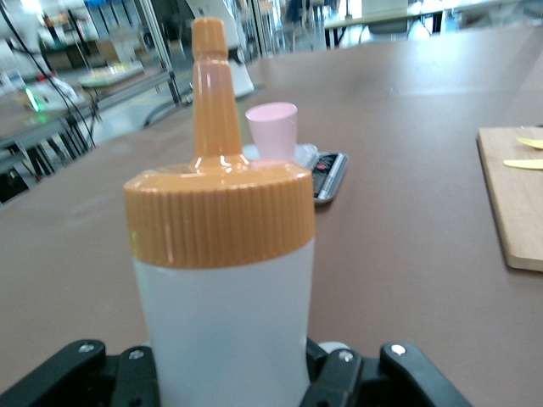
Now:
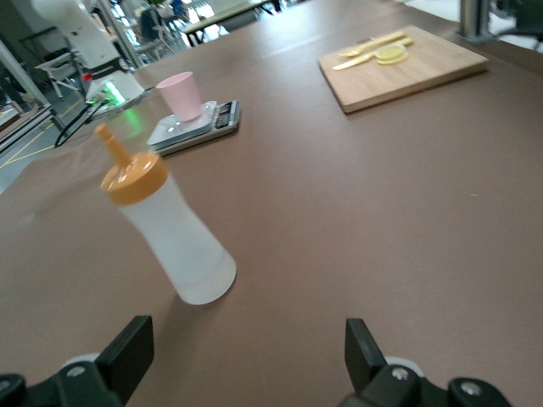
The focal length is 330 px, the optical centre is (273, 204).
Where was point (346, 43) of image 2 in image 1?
[529, 117]
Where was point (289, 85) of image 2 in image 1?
[424, 156]
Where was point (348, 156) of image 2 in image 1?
[498, 388]
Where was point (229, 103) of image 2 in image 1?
[333, 156]
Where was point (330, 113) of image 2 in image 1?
[479, 248]
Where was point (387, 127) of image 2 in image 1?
out of view
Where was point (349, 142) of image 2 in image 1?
[507, 347]
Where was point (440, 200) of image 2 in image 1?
out of view
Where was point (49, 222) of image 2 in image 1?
[74, 236]
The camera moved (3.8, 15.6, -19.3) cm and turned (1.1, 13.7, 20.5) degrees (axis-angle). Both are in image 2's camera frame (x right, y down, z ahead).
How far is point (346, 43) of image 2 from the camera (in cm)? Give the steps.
Same point in image 1: (529, 117)
Lens distortion: small
Corrected for the turn = (529, 117) rotated by (-1.1, -13.7, -20.5) degrees = (384, 74)
Disparity in x = 384 - 346 = 38 px
Pixels from centre = 384 - 273 = 111 px
Depth = (focal length * move right - pixels from centre * move ahead) / disparity = (330 * 3.8 - 111 * (-19.3)) / 38 = (1254 - (-2142.3)) / 38 = 3396.3 / 38 = 89.4 cm
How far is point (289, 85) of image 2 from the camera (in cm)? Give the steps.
Same point in image 1: (424, 156)
Lens distortion: small
Corrected for the turn = (424, 156) rotated by (-1.1, -13.7, -20.5) degrees = (315, 132)
Disparity in y = 132 - 85 = 47 px
Pixels from centre = 132 - 204 = -72 px
Depth = (focal length * move down - pixels from centre * move ahead) / disparity = (330 * 15.6 - (-72) * (-19.3)) / 47 = (5148 - 1389.6) / 47 = 3758.4 / 47 = 80.0 cm
